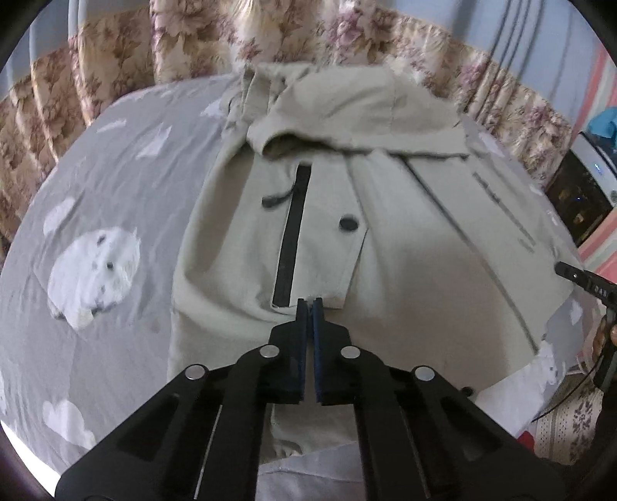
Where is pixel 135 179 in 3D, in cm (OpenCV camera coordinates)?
(-19.5, -7.6, 20.8)

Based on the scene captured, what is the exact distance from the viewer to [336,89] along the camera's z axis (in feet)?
0.786

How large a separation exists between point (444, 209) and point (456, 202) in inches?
1.07

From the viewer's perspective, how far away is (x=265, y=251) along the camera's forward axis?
0.560 ft

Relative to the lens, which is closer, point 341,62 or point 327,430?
point 327,430

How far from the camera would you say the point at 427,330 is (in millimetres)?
145

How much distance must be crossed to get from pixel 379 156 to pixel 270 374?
240 millimetres

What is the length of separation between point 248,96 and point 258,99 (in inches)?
0.50

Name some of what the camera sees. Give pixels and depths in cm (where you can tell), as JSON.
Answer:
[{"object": "dark appliance", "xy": [579, 208]}, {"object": "beige hooded jacket", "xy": [404, 238], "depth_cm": 18.8}, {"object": "grey patterned bedsheet", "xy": [115, 184], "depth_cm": 20.2}]

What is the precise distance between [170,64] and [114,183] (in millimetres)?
417

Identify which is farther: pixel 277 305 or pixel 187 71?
pixel 187 71

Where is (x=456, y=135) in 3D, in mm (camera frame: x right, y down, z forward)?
(237, -180, 297)

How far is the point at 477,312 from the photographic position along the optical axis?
155 mm

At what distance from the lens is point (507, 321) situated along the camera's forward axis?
5.86 inches

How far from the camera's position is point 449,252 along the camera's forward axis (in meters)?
0.187

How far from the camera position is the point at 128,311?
0.135 m

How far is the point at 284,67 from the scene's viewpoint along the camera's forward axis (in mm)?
280

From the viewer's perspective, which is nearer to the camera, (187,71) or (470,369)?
(470,369)
